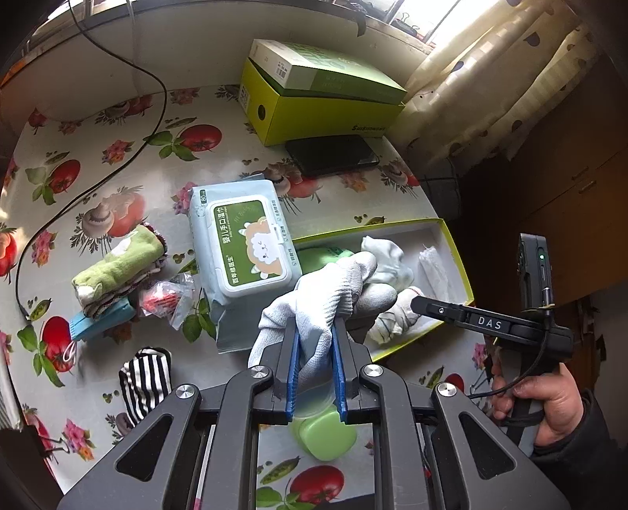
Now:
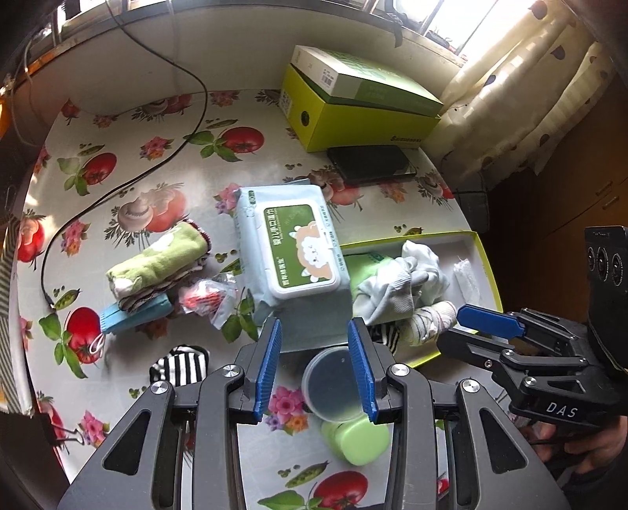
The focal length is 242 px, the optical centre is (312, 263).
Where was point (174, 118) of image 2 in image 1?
[135, 120]
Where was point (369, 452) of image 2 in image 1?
[336, 447]
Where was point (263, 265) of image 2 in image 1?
[213, 264]
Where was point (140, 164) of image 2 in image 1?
[102, 169]
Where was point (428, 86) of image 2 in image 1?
[393, 74]
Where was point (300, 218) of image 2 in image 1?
[250, 214]
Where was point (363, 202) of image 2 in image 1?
[322, 193]
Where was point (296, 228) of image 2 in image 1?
[246, 224]
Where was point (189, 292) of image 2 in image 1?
[148, 295]
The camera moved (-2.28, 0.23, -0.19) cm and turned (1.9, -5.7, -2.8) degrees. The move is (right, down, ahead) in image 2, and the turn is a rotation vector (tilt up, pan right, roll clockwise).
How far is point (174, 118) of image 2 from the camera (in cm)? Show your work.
In image 1: (135, 120)
Lens distortion: too large to triangulate
Depth by eye ≈ 32.0 cm
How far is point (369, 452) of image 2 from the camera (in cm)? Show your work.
In image 1: (336, 447)
Lens distortion: too large to triangulate
Depth by eye ≈ 16.7 cm
